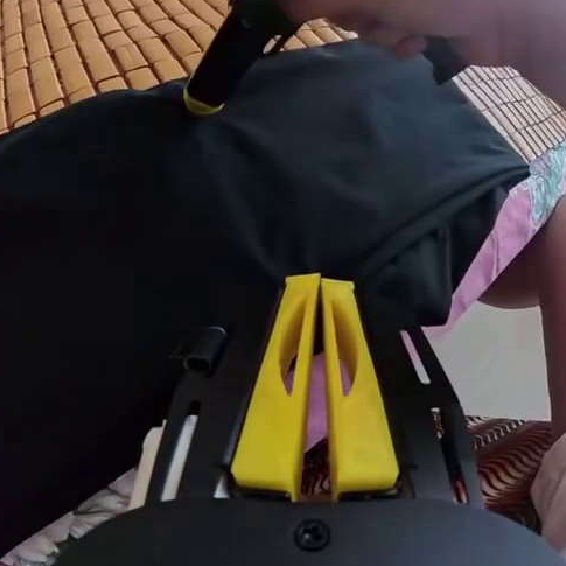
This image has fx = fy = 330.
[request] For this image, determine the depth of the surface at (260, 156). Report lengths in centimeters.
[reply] 20.5 centimeters
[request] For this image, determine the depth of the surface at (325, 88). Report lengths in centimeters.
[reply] 23.5 centimeters
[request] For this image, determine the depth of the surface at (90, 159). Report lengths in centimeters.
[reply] 18.3 centimeters
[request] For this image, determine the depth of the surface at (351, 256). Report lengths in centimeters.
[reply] 19.6 centimeters
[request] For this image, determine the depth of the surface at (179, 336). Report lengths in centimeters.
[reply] 16.9 centimeters
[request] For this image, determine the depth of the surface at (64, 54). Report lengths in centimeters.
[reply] 21.1 centimeters
